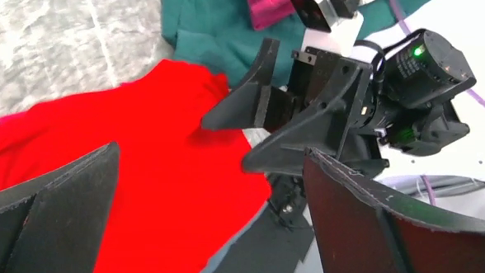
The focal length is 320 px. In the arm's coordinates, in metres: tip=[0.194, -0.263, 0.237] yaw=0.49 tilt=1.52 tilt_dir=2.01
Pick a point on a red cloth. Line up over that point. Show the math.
Red cloth: at (185, 198)
Where the gripper would land: (56, 241)
Gap right in the image ≈ 0.104 m
Gap up in the image ≈ 0.055 m
Image right, in the arm's axes = (cos(yaw), sin(yaw)) = (cos(0.49), sin(0.49)) = (0.882, 0.471)
Image up, in the arm's axes = (-sin(yaw), cos(yaw)) = (-0.471, 0.882)
Move = gap right * image right + gap up * image up = 0.104 * (0.882, 0.471) + 0.055 * (-0.471, 0.882) = (0.066, 0.097) m
New position = tip + move = (0.194, -0.263) + (0.066, 0.097) = (0.260, -0.166) m
Length of the move = sqrt(0.066^2 + 0.097^2) = 0.117 m
Lined up to begin with (within 0.02 m)? 0.117 >= 0.02, so no
